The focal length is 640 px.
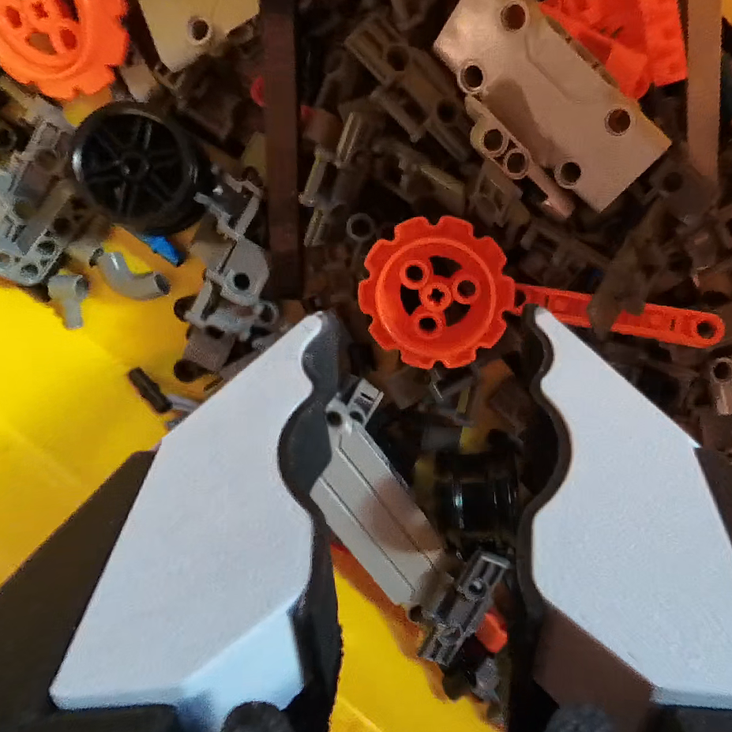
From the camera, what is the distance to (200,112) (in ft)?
0.569

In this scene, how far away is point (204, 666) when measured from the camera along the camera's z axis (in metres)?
0.066

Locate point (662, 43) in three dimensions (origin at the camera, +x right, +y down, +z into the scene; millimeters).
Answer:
(67, -72, 137)

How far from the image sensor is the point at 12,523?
14.4 cm

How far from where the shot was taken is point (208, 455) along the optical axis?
0.314 ft

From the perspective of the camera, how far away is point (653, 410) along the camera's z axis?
0.097 metres

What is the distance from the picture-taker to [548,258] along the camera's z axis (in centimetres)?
16.7

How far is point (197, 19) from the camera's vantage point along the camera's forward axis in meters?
0.160

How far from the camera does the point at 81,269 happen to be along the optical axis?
0.652ft

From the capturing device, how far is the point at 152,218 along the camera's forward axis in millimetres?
169
